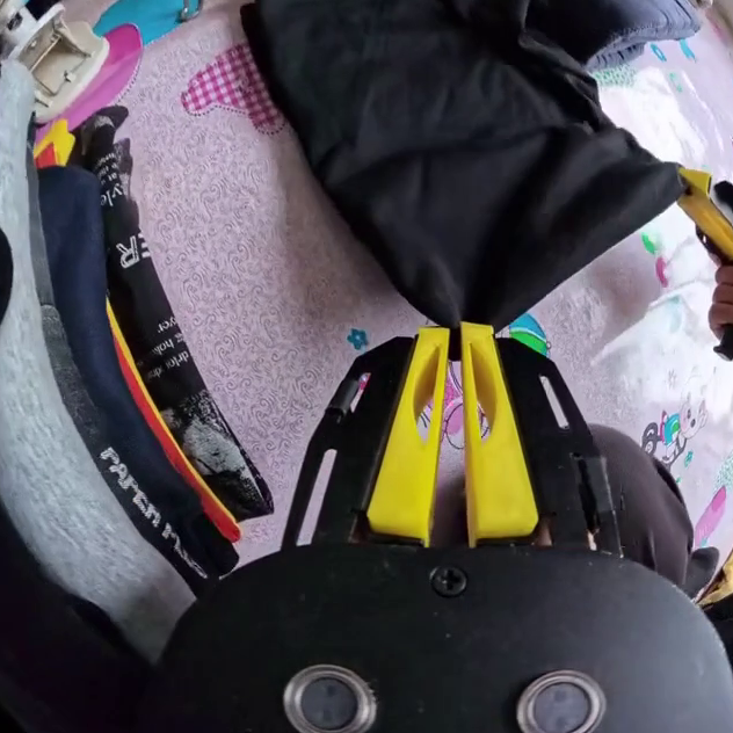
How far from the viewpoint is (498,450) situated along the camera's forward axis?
0.246ft

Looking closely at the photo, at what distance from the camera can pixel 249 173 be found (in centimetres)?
21.0

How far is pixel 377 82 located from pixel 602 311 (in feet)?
0.983

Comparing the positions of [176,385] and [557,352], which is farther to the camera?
[557,352]

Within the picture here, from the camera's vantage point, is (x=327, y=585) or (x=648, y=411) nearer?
(x=327, y=585)

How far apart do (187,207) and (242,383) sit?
0.442 feet

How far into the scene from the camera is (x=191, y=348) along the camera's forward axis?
0.732 ft

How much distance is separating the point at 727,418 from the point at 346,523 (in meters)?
0.706

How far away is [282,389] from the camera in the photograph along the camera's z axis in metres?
0.234

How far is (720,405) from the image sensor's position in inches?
13.09

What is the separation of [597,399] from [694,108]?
1.911 ft

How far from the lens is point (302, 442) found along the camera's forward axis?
0.240m

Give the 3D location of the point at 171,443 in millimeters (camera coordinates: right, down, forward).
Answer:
(-137, 54, 208)

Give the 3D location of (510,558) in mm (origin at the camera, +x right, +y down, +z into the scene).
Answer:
(24, 35, 49)

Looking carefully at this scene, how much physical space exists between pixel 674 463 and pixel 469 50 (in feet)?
1.919

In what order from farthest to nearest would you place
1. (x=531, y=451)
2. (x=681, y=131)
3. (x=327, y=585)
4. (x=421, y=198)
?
1. (x=681, y=131)
2. (x=421, y=198)
3. (x=531, y=451)
4. (x=327, y=585)

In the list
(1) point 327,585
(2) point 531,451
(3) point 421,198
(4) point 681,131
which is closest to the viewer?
(1) point 327,585

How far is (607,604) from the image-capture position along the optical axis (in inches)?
1.46

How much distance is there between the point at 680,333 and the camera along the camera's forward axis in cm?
29.0

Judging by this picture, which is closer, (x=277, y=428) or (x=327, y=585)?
(x=327, y=585)

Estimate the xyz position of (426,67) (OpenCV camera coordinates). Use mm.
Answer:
(36, -248, 199)

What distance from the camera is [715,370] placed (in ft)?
1.034

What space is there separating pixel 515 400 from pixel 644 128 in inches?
18.59
